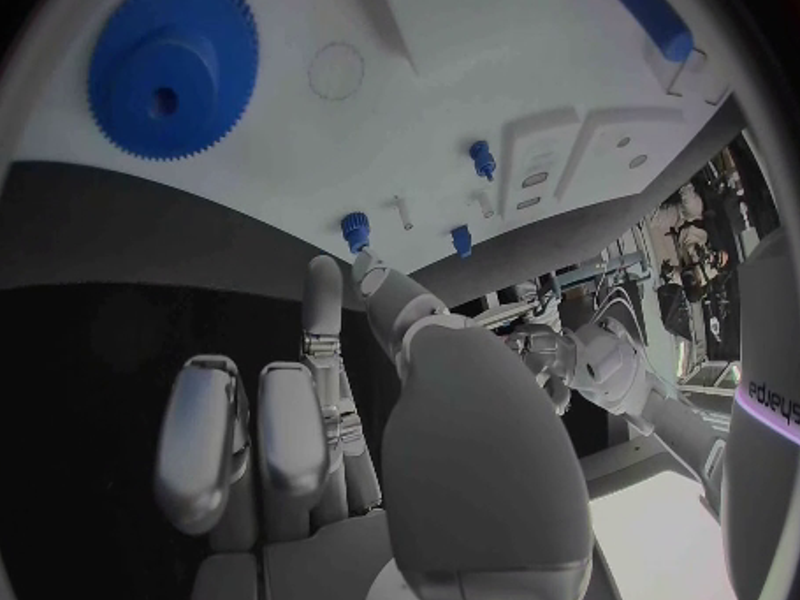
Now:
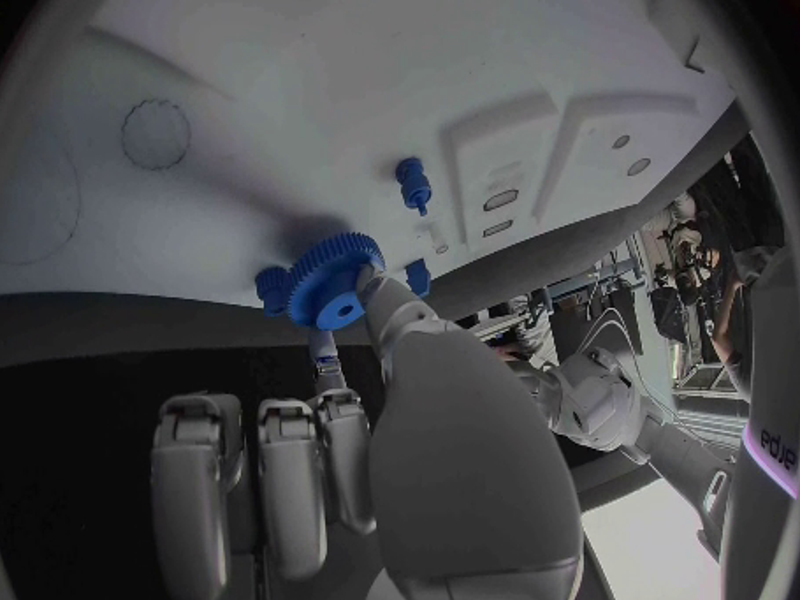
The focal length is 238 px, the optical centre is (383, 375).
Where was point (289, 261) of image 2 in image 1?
[373, 208]
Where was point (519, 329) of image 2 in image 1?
[527, 317]
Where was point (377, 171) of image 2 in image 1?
[459, 147]
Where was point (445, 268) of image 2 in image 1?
[484, 236]
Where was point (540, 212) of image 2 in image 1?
[561, 193]
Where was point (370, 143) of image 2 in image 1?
[461, 125]
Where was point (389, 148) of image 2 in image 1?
[472, 130]
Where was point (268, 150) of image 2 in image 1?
[400, 113]
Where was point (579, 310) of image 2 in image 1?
[586, 300]
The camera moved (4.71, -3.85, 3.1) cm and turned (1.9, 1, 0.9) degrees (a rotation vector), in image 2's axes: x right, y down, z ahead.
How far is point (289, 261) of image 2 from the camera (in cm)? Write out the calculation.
Same point in image 1: (373, 208)
Lens distortion: too large to triangulate
Estimated depth ≈ 13.8 cm
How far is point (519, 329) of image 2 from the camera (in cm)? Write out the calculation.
Same point in image 1: (527, 317)
Lens distortion: too large to triangulate
Estimated depth ≈ 146.3 cm
